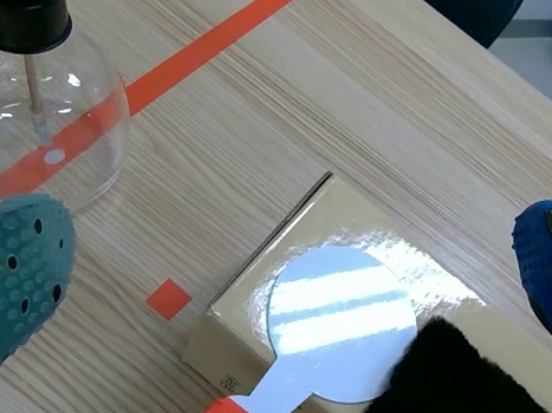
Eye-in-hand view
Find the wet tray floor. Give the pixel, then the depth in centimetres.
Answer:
No wet tray floor visible
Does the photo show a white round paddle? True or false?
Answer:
True
